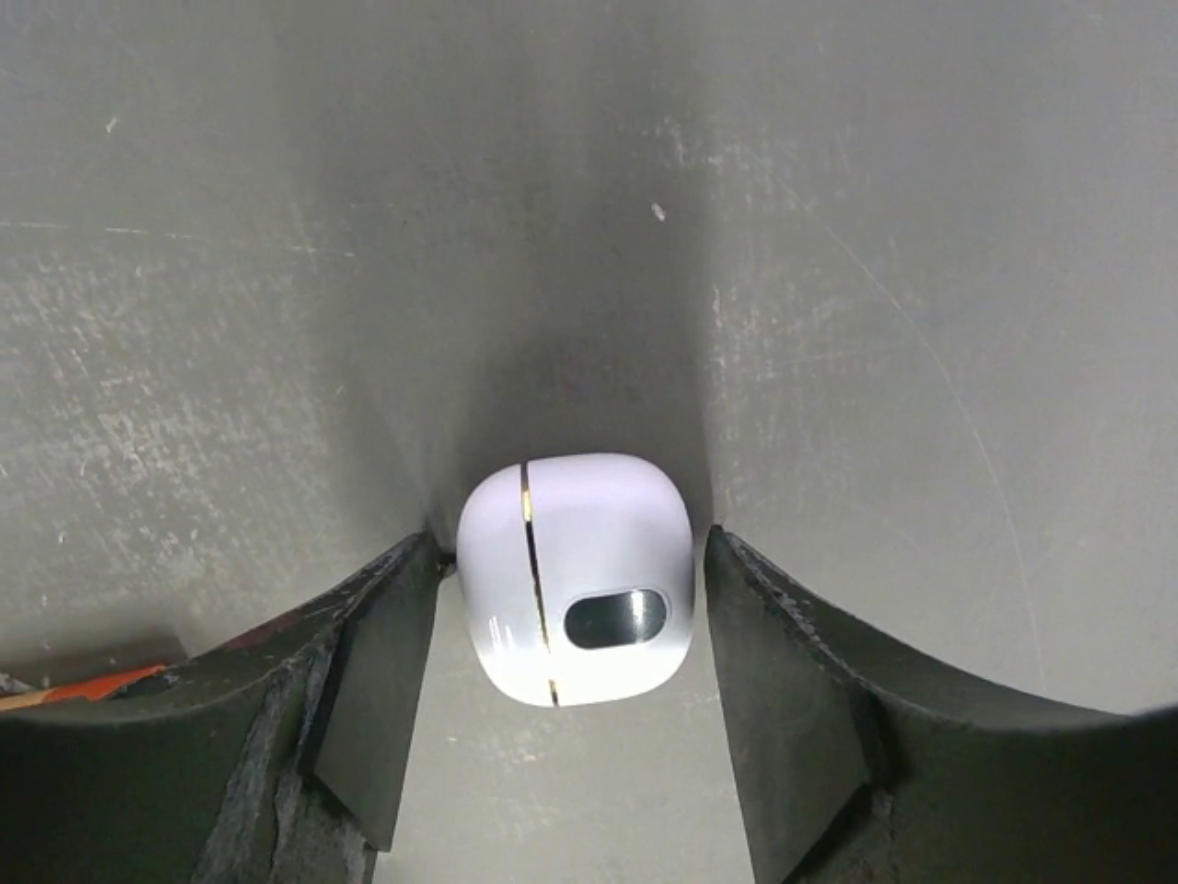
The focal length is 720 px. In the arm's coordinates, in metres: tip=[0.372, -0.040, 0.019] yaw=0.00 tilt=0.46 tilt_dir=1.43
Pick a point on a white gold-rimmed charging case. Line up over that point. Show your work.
White gold-rimmed charging case: at (575, 544)
Going straight down, the gripper lands at: (570, 545)
Gap right in the picture: about 0.000 m
Gap up in the picture: about 0.009 m
Picture right, in the arm's axes = (cos(yaw), sin(yaw)) = (cos(0.00), sin(0.00)) = (1.000, 0.000)
Picture up, in the arm's axes = (-sin(yaw), cos(yaw)) = (0.000, 1.000)
Move = gap right * picture right + gap up * picture up = 0.000 * (1.000, 0.000) + 0.009 * (0.000, 1.000) = (0.000, 0.009) m
New position = tip + move = (0.372, -0.040) + (0.000, 0.009) = (0.372, -0.031) m
Distance to move = sqrt(0.000^2 + 0.009^2) = 0.009 m
Lined up before the move (within 0.02 m)? 0.009 < 0.02, so yes
